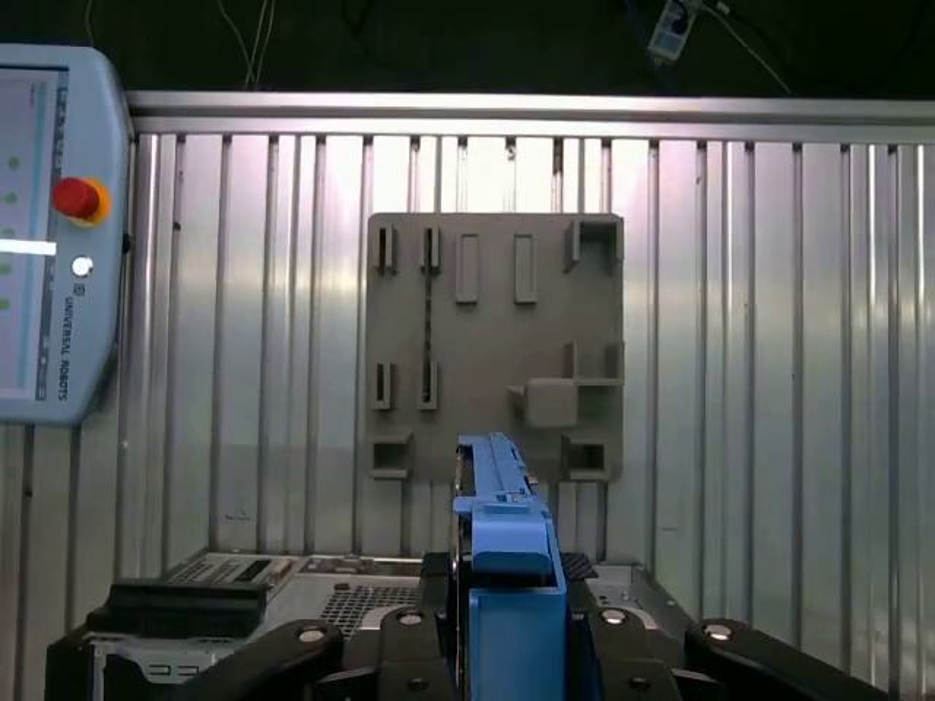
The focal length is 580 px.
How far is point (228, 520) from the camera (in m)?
0.478
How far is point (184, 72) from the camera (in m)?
1.354
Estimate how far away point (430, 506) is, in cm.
47.5
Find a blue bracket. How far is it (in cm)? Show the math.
Pixel: (517, 614)
Edges: (471, 572), (560, 564)
Size in pixels = √((560 − 471)² + (572 − 564)²) = 89 px
Real size ≈ 2.1 cm
Distance = focal length × real size / size in pixels = 580 × 2.1 / 89 = 13.7 cm
